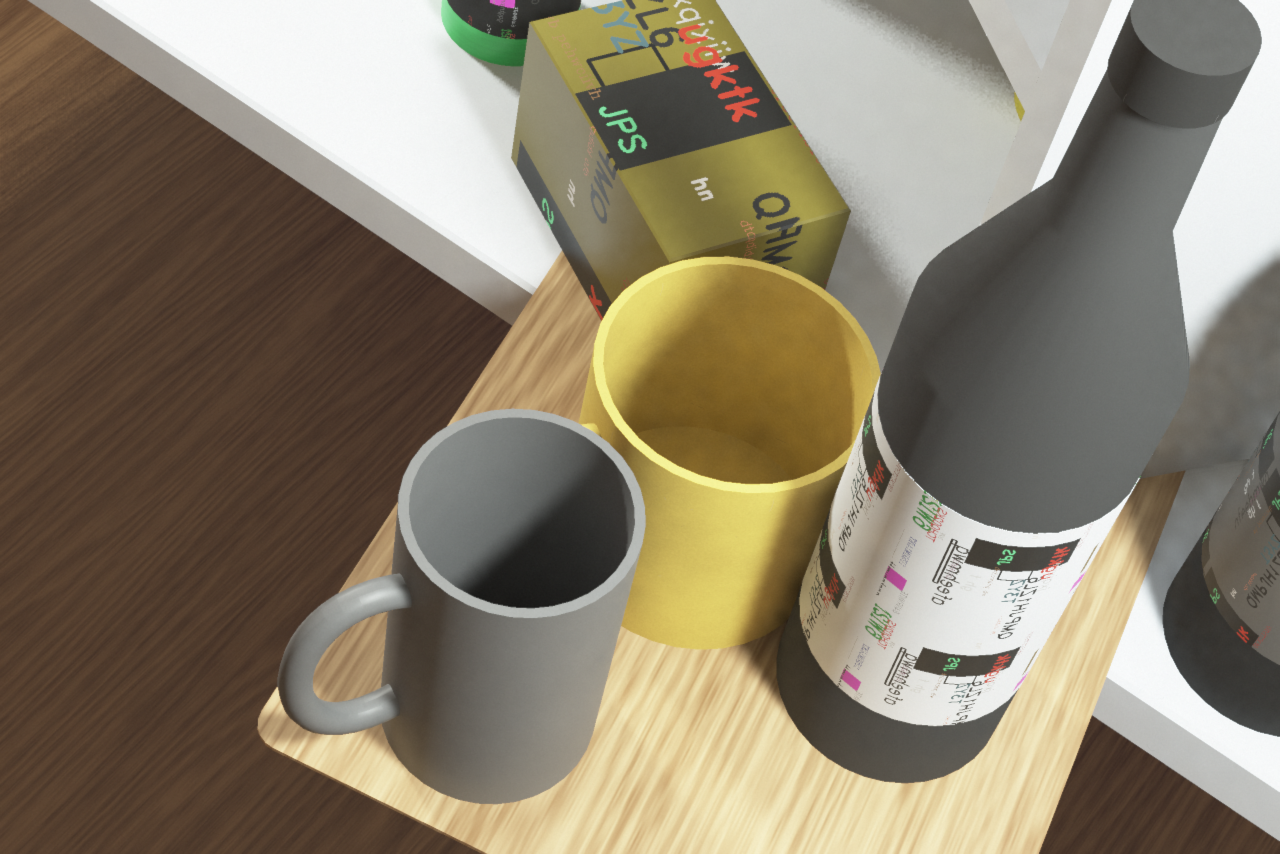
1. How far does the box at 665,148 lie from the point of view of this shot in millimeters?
about 768 mm
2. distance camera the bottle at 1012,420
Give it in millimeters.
about 570 mm
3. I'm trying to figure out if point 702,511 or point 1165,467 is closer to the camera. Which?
point 702,511
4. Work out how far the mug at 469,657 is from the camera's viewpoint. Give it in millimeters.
about 629 mm
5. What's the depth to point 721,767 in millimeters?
about 719 mm
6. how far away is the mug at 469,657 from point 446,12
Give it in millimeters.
about 341 mm
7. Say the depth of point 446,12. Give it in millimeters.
about 883 mm
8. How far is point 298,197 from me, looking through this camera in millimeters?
about 1806 mm
